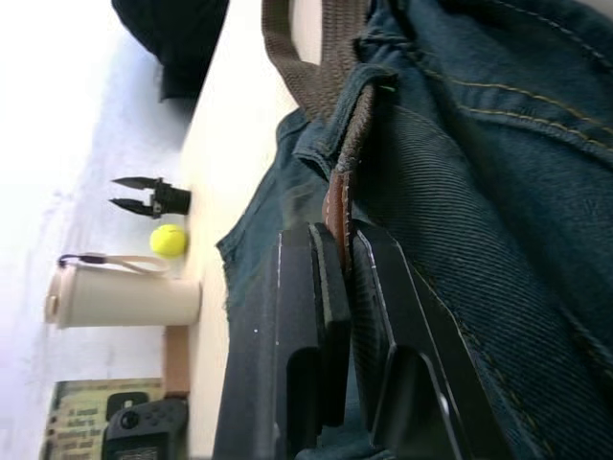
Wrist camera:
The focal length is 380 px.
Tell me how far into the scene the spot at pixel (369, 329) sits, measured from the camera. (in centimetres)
6.7 centimetres
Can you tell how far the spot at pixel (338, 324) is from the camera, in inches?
2.5 inches
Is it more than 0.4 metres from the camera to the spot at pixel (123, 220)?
yep
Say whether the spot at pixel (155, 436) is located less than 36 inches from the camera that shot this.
yep
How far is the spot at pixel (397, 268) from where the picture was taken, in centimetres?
7.1 centimetres
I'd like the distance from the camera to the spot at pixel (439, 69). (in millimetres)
139 millimetres
